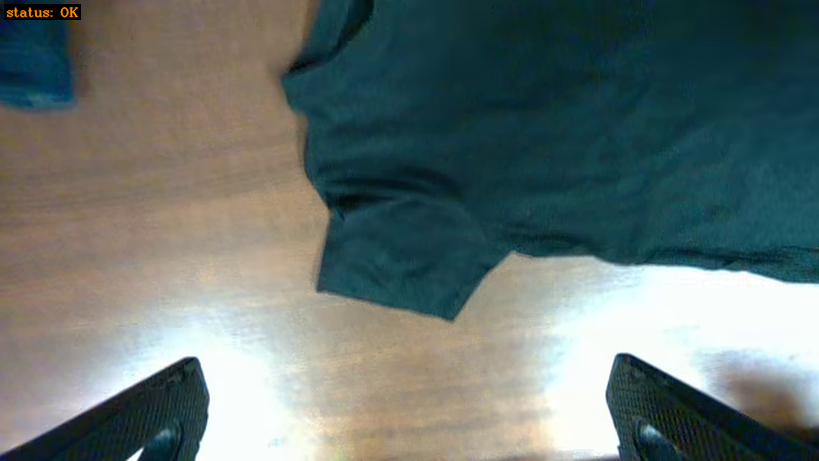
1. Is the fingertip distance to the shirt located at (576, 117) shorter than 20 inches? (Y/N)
Y.
